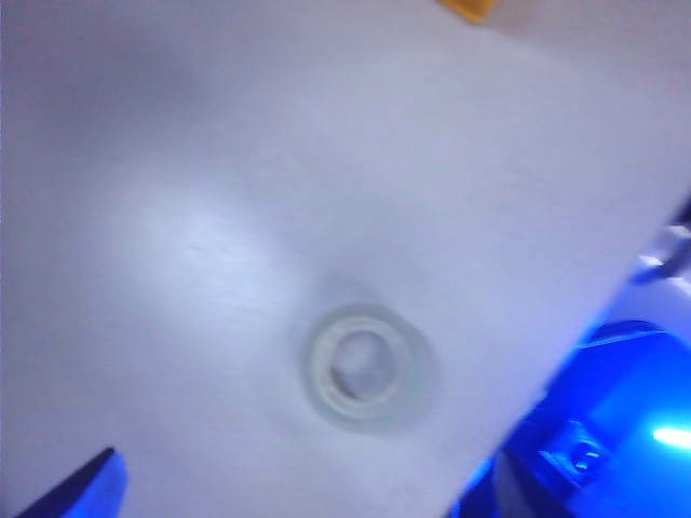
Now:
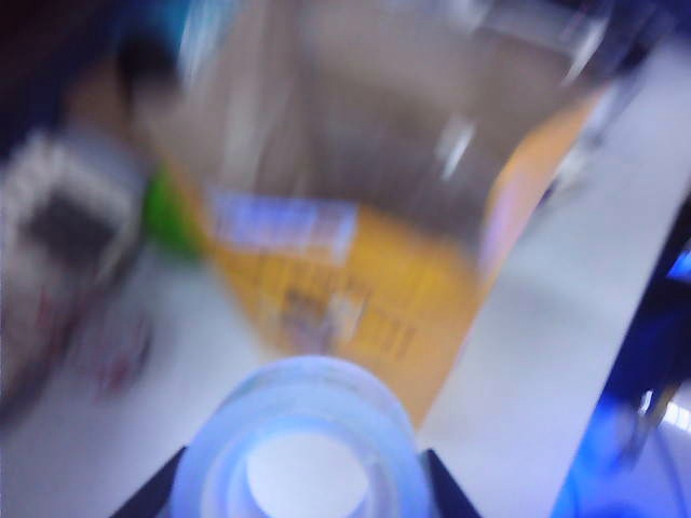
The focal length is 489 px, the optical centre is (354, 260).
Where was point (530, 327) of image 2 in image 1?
out of view
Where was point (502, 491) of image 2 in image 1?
[621, 145]
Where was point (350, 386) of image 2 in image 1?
moved
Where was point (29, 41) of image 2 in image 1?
out of view
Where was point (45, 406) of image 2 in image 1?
out of view
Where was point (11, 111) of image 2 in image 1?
out of view
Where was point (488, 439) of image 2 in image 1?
[613, 63]
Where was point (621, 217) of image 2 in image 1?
out of view
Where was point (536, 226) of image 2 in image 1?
out of view
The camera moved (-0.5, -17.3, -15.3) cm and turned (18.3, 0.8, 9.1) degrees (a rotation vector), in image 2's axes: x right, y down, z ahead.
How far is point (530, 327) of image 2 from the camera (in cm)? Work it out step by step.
In image 1: out of view, so can't triangulate
Estimated depth ≈ 42.7 cm
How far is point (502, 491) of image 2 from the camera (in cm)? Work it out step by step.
In image 1: (621, 145)
Lens distortion: small
Corrected for the turn = (621, 145) rotated by (-18.3, -0.8, -9.1) degrees = (595, 265)
Parallax in y = 265 - 491 = -226 px
Pixels from centre = 265 - 260 = 5 px
Depth = (focal length · move down - pixels from centre · move ahead) / parallax = (489 · (-17.3) - 5 · (-15.3)) / (-226) = (-8459.7 - (-76.5)) / (-226) = -8383.2 / (-226) = 37.1 cm
